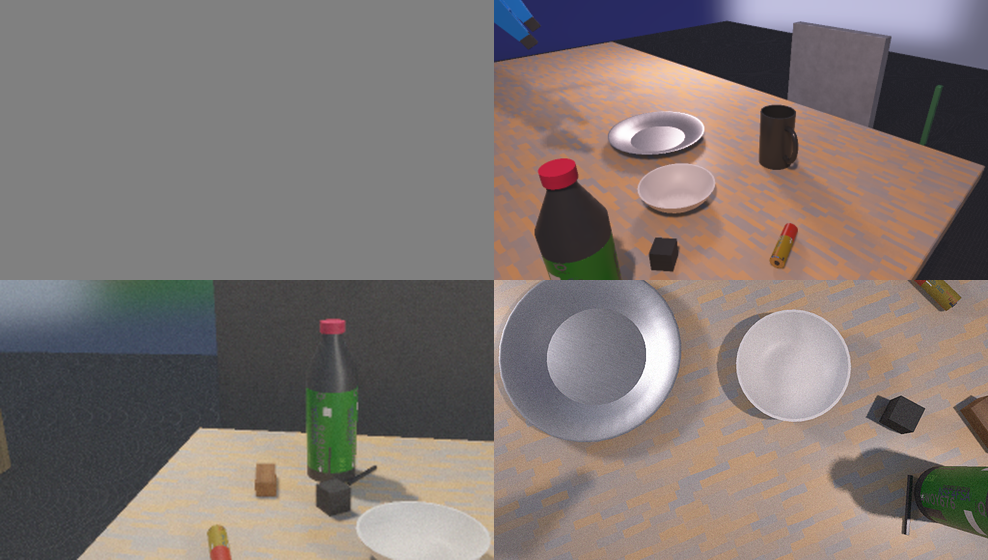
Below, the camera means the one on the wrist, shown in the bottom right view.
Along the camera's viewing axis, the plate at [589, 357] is 43 centimeters out.
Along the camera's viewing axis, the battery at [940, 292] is 43 centimeters out.
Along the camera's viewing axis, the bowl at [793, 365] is 43 centimeters out.
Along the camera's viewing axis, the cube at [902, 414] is 40 centimeters out.
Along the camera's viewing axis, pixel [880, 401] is 43 centimeters out.
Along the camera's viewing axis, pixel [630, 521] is 41 centimeters out.
